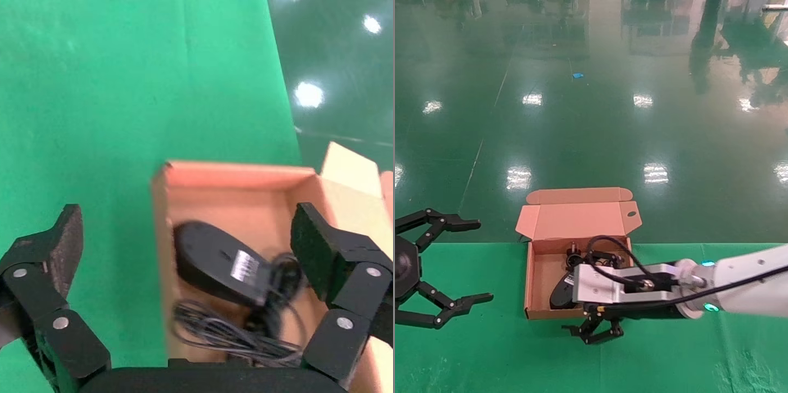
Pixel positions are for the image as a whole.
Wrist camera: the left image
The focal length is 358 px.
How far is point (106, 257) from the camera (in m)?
0.32
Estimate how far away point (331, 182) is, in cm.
42.3
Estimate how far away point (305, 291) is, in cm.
37.5
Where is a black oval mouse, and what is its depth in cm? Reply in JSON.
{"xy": [215, 259], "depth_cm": 32.3}
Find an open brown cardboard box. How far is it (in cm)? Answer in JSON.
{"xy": [165, 246], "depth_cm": 32.3}
